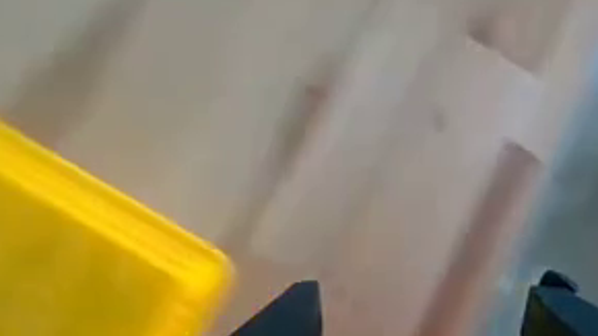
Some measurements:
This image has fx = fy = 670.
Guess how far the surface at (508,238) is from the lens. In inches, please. That's 13.1 inches.
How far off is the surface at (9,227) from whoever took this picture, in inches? The depth is 11.7 inches.
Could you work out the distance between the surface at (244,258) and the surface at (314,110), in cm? 8.0 centimetres or so.
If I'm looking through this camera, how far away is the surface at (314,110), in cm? Around 33.3 centimetres.
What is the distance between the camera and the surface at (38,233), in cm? Looks like 29.9 centimetres.
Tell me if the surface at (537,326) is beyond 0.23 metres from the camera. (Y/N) N.
